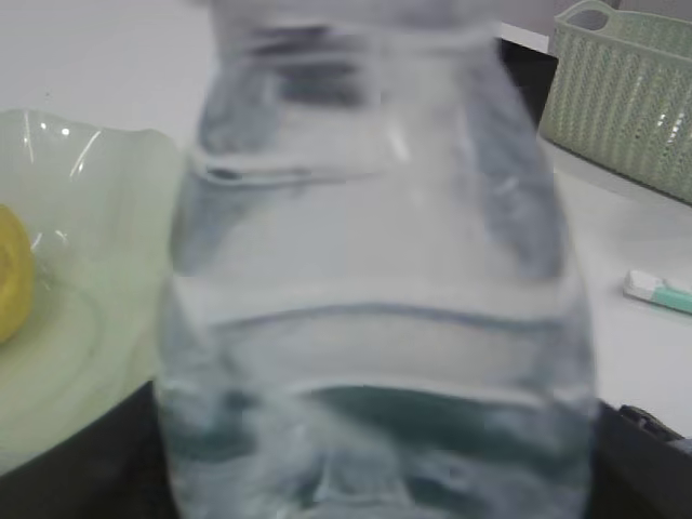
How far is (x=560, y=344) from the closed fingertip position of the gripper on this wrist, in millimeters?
159

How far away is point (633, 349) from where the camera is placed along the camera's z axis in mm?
247

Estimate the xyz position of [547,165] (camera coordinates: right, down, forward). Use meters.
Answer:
(0.152, -0.057, 0.405)

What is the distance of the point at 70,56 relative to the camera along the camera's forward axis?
0.525 metres

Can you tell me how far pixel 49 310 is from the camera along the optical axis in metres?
0.233

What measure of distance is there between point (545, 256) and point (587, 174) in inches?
5.49

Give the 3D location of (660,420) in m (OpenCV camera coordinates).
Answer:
(0.124, 0.071, 0.213)

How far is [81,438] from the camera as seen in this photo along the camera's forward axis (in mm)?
81

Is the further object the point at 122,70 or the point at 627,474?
the point at 122,70

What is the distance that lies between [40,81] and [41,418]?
37.4 cm

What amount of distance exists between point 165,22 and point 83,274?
516mm

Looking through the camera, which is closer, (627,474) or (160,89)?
(627,474)

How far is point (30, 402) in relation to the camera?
0.194 m

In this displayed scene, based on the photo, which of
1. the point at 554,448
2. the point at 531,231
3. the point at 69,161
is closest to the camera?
the point at 554,448

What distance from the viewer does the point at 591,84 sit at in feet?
1.300

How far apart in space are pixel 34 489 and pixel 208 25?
69.1 centimetres

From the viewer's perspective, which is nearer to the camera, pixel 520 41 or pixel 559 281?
pixel 559 281

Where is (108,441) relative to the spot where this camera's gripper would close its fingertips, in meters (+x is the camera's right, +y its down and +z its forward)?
(-0.038, -0.002, -0.041)

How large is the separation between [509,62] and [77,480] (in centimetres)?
27.8

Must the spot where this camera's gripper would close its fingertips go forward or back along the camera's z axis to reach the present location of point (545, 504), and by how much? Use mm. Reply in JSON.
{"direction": "back", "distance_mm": 27}

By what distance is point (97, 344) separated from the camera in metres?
0.220

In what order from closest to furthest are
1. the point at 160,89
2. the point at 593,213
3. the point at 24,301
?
the point at 24,301 < the point at 593,213 < the point at 160,89

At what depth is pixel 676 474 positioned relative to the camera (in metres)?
0.070

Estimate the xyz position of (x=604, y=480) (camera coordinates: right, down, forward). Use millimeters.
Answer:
(35, 32, 72)

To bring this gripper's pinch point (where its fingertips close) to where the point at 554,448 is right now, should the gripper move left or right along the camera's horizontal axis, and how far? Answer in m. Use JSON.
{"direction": "right", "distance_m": 0.032}

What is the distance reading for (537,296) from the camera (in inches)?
10.61

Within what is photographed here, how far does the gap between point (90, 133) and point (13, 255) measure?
91 mm
